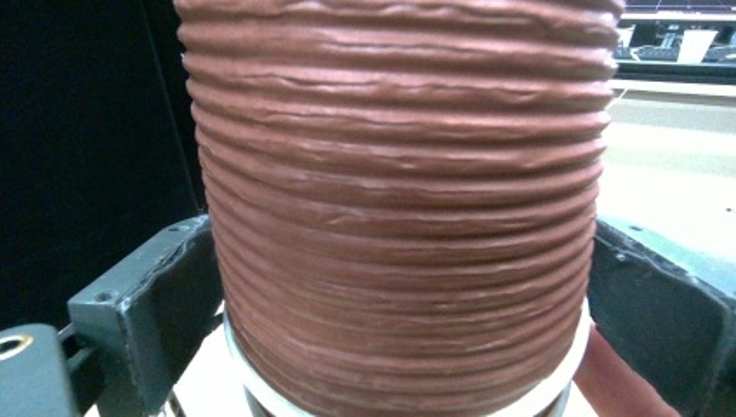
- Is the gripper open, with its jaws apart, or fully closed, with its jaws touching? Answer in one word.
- Open
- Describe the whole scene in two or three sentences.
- A reddish-brown, ribbed, cup-like object with a white rim at its lower end fills the middle of the view, between two dark gripper jaws. The left background is black, while a bright white surface is visible on the right. Some blurry items, including a small white cup-like one, are in the upper right.
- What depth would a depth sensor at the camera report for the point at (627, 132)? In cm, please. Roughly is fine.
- 124 cm
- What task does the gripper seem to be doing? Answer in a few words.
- Grasping a cup-like object
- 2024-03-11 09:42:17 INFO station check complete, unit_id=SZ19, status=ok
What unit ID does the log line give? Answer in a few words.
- SZ19
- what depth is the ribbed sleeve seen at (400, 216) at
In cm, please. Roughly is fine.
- 5 cm
